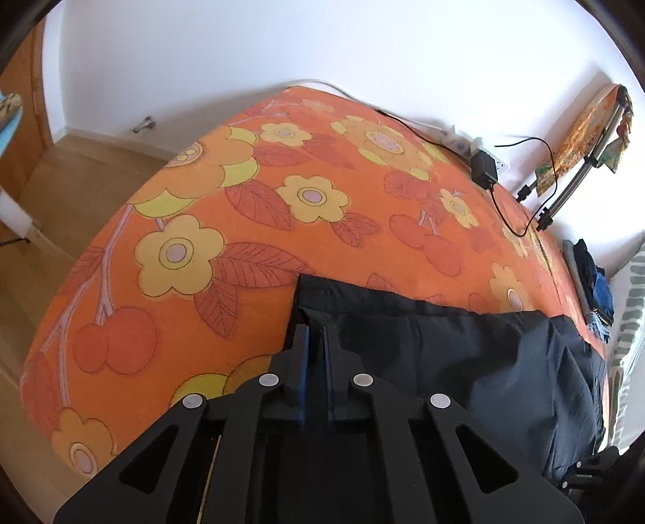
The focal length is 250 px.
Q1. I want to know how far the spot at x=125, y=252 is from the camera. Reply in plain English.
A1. The distance between the lens and the spot at x=125, y=252 is 5.4 inches.

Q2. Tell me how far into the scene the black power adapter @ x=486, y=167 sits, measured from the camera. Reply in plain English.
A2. From where the picture was taken, the black power adapter @ x=486, y=167 is about 13.8 inches away.

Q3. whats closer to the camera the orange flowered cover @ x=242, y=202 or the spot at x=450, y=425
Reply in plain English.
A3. Comparing how far the orange flowered cover @ x=242, y=202 and the spot at x=450, y=425 are from the camera, the nearer is the spot at x=450, y=425.

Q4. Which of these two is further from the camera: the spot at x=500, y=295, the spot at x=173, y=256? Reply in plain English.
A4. Depth comparison of the spot at x=500, y=295 and the spot at x=173, y=256: the farther is the spot at x=500, y=295.

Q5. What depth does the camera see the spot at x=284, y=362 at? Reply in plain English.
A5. Measured from the camera, the spot at x=284, y=362 is 3.5 inches away.

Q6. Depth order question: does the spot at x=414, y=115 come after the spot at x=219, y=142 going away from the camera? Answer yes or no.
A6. Yes.

